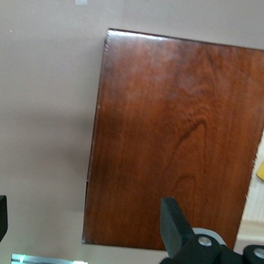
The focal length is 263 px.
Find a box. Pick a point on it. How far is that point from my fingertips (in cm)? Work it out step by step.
Where the fingertips would meet: pixel (84, 204), depth ≈ 16.4 cm
Box: pixel (179, 142), depth ≈ 39.7 cm
Forward = object depth - fingertip depth = 39.7 - 16.4 = 23.3 cm
Right of the fingertips ≈ 13.0 cm
Down from the fingertips ≈ -0.5 cm
Straight-line distance = sqrt(forward^2 + right^2 + down^2) = sqrt(23.3^2 + 13.0^2 + (-0.5)^2) = 26.7 cm
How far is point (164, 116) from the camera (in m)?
0.389
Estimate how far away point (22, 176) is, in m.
0.624
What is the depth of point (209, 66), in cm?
37.7
